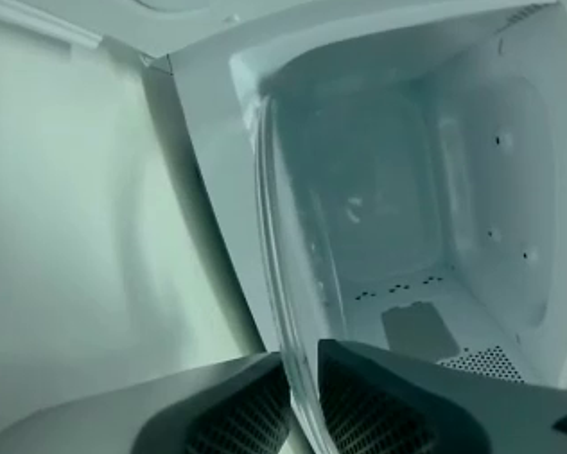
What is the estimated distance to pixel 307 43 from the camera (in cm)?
12.1

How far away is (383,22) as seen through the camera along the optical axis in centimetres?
10.7

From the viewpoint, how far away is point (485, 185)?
0.259m

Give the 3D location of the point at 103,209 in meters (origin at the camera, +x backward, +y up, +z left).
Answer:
(-0.091, 0.006, 0.067)

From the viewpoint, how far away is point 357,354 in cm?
8.5

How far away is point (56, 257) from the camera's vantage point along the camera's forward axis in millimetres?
69

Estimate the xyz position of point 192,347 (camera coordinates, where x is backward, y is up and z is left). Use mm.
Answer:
(-124, -59, 45)

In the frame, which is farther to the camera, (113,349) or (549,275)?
(549,275)

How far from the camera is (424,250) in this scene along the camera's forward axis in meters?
0.387

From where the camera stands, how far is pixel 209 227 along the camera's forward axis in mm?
163

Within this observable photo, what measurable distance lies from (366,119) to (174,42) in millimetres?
303

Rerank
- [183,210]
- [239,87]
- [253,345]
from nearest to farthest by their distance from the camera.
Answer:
[239,87], [183,210], [253,345]

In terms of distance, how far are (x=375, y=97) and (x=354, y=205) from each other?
0.504ft

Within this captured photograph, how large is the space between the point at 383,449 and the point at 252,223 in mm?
107

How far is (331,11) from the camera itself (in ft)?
0.320

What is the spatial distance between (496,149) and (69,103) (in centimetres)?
31.6

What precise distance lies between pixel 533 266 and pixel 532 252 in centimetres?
1.3

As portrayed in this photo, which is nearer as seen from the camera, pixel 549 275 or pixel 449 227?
pixel 549 275

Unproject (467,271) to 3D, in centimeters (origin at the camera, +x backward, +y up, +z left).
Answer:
(-33.2, -6.5, -25.8)

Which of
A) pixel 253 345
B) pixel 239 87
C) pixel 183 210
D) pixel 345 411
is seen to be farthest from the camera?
pixel 253 345

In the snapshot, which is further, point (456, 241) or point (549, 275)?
point (456, 241)

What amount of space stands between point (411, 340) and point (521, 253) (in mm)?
153

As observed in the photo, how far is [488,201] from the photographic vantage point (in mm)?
259
